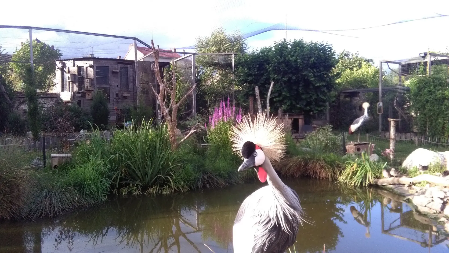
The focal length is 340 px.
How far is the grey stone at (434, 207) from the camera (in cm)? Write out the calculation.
Edge pixels: (426, 204), (442, 209)
Real size: about 23.2 cm
Size in pixels = sqrt((442 - 426)^2 + (209 - 204)^2) = 17 px
Distance = focal length * real size / size in pixels = 340 * 23.2 / 17 = 464.0 cm
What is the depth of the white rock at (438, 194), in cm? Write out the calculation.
Edge pixels: (431, 192), (446, 195)
Real size: about 21.4 cm
Size in pixels = sqrt((446 - 431)^2 + (195 - 192)^2) = 15 px
Distance = focal length * real size / size in pixels = 340 * 21.4 / 15 = 485.1 cm
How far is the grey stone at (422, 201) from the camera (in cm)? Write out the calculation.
Edge pixels: (412, 198), (431, 201)
Real size: about 28.1 cm
Size in pixels = sqrt((431 - 412)^2 + (201 - 198)^2) = 19 px
Distance = focal length * real size / size in pixels = 340 * 28.1 / 19 = 502.8 cm
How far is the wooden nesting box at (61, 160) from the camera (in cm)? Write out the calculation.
Edge pixels: (51, 160), (71, 160)
Real size: about 36.7 cm
Size in pixels = 71 - 51 = 20 px
Distance = focal length * real size / size in pixels = 340 * 36.7 / 20 = 623.9 cm
